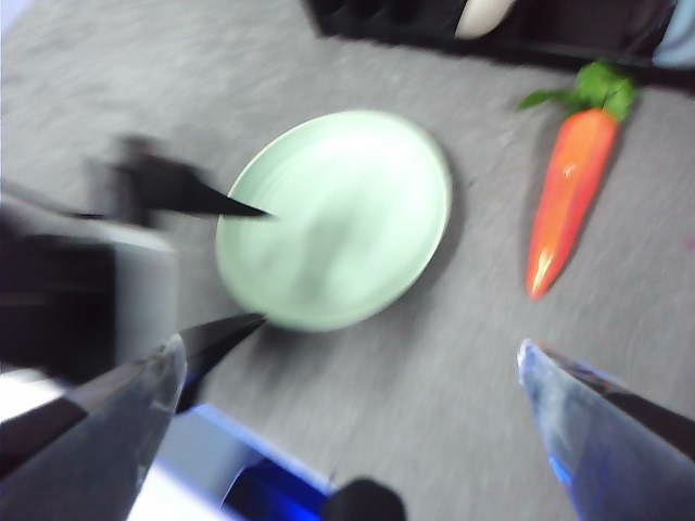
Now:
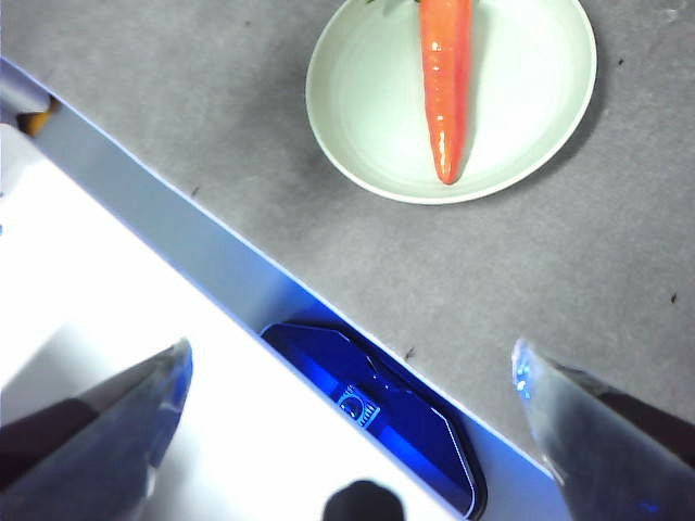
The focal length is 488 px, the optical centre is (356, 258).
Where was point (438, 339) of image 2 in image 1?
[356, 454]
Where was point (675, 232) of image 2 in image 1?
[540, 319]
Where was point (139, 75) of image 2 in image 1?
hidden
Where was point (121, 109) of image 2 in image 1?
hidden
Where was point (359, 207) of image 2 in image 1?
[275, 340]
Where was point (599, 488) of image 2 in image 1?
on the gripper
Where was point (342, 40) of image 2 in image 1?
[245, 199]
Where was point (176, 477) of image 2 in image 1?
out of view
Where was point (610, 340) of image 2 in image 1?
[505, 427]
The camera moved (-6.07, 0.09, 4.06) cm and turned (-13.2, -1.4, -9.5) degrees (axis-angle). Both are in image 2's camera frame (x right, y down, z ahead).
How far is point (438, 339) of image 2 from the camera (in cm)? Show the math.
Match in image 1: (356, 454)
Lens distortion: small
Corrected for the turn = (356, 454) rotated by (13.2, 1.4, 9.5) degrees = (346, 331)
Disparity in x = 346 − 438 = -92 px
Pixels from centre = 346 − 356 = -10 px
Depth = (focal length × move right − pixels from centre × move ahead) ÷ disparity = (488 × (-6.07) − (-10) × 4.06) ÷ (-92) = (-2962.16 − (-40.6)) ÷ (-92) = -2921.56 ÷ (-92) = 31.8 cm
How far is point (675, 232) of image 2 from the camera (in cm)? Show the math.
Match in image 1: (540, 319)
Lens distortion: small
Corrected for the turn = (540, 319) rotated by (13.2, 1.4, 9.5) degrees = (549, 237)
Disparity in x = 549 − 675 = -126 px
Pixels from centre = 549 − 356 = 193 px
Depth = (focal length × move right − pixels from centre × move ahead) ÷ disparity = (488 × (-6.07) − 193 × 4.06) ÷ (-126) = (-2962.16 − 783.58) ÷ (-126) = -3745.74 ÷ (-126) = 29.7 cm
